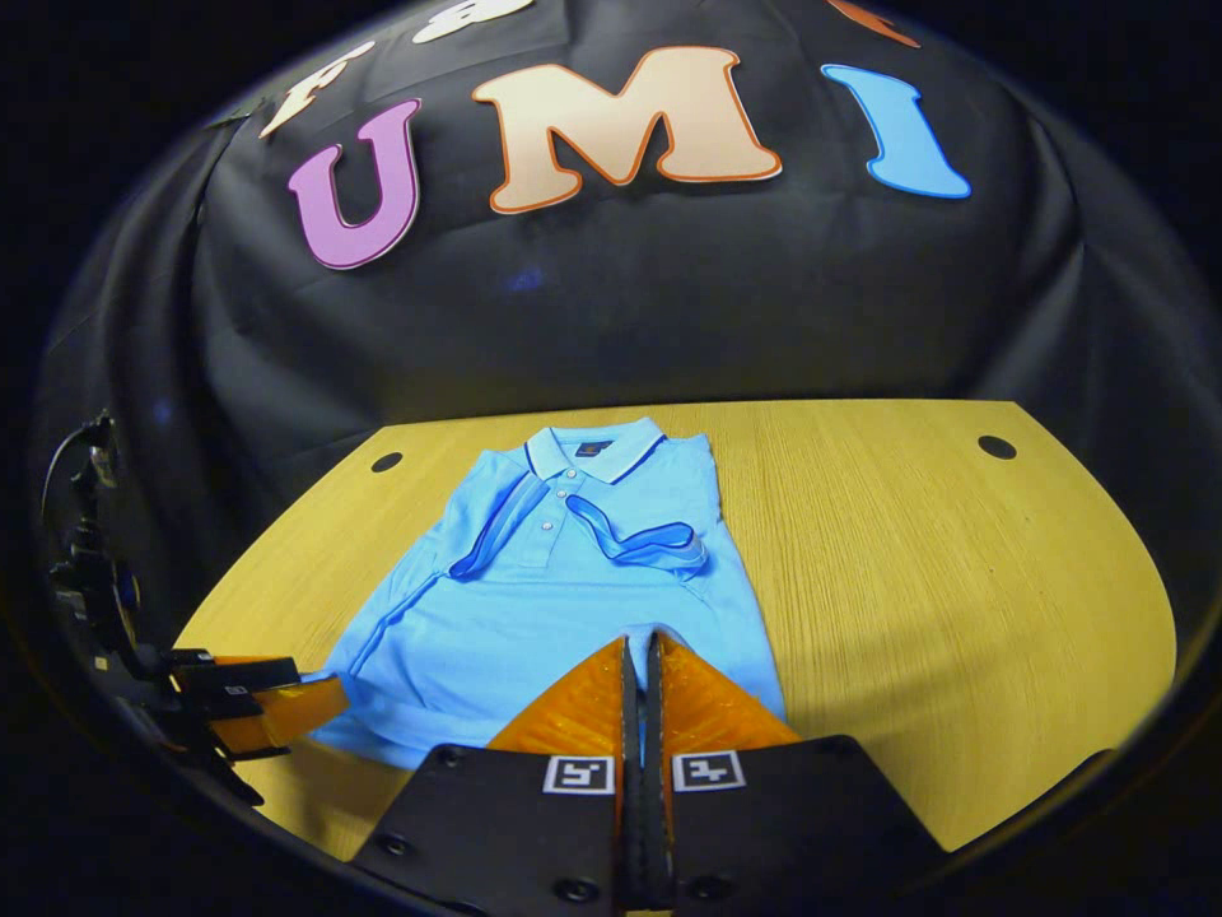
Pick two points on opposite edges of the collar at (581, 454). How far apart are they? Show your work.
Actual size ~ 14.9 cm
Edges: (528, 460), (652, 448)
Size in pixels = sqrt((652 - 528)**2 + (460 - 448)**2) = 125 px
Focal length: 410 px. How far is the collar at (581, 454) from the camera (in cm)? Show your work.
Depth = focal length * actual size / size in pixels = 410 * 14.9 / 125 = 48.9 cm
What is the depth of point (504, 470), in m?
0.443
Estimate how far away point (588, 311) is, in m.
0.477
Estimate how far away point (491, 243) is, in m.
0.417
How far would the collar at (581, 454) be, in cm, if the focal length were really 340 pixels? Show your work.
Depth = focal length * actual size / size in pixels = 340 * 14.9 / 125 = 40.5 cm
